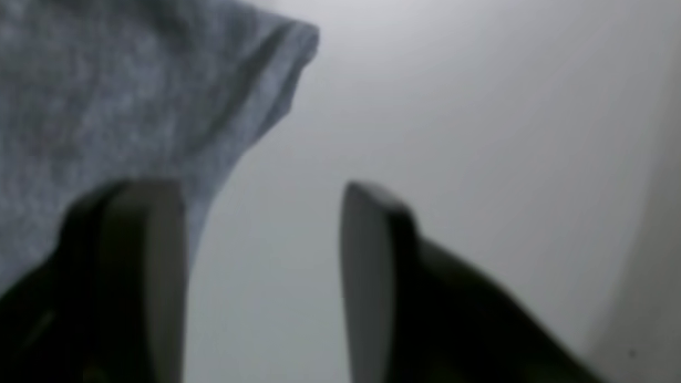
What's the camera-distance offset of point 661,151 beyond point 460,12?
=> 12.7 cm
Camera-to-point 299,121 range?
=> 25.9 cm
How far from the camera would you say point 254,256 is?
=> 24.5 cm
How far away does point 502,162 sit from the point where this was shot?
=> 34.5 cm
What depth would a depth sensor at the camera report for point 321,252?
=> 26.8 cm
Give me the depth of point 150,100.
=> 21.5 cm
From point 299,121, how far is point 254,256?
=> 6.0 cm
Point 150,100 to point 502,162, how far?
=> 20.1 cm
